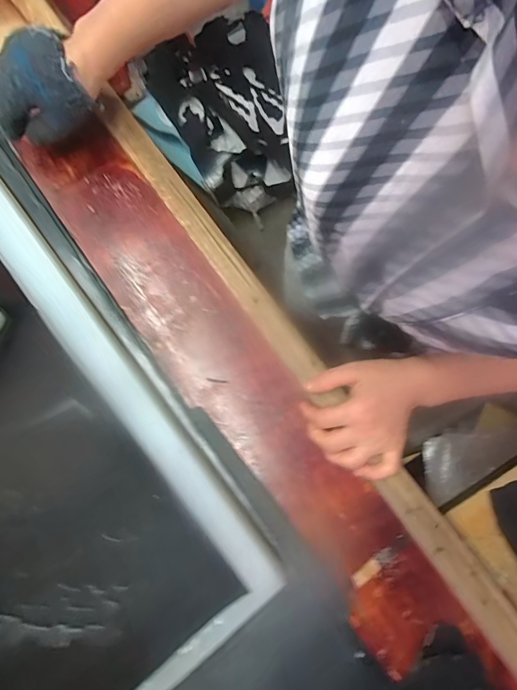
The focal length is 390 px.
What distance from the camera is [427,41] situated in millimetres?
153

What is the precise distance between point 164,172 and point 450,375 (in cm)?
38.3

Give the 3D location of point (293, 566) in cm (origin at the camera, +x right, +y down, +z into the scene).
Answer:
(3.8, 21.4, 38.1)

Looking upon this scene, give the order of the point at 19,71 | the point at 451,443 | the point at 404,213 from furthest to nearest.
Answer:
the point at 451,443, the point at 19,71, the point at 404,213

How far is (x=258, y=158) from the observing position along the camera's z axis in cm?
126.5

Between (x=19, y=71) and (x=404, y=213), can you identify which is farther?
(x=19, y=71)

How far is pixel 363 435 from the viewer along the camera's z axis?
0.36 metres

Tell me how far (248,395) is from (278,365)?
0.152ft

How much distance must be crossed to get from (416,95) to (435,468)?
956 mm

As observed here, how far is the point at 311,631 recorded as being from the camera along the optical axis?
0.37 metres

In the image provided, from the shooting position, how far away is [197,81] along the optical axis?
1.20 metres

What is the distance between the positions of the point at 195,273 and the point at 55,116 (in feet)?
0.69

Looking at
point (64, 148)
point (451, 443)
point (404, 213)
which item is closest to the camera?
point (404, 213)

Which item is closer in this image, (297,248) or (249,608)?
(249,608)

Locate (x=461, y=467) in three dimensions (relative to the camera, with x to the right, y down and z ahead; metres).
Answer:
(0.504, 0.296, 0.918)

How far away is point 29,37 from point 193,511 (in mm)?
483

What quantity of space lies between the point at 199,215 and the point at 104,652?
1.361ft

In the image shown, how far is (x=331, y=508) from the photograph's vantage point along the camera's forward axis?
399 mm

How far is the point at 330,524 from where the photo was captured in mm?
395

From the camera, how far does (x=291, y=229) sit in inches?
20.41

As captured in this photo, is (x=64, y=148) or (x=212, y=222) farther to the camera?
(x=64, y=148)

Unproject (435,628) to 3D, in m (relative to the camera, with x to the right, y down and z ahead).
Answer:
(0.176, 0.275, 0.371)

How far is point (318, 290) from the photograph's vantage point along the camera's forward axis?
522 mm
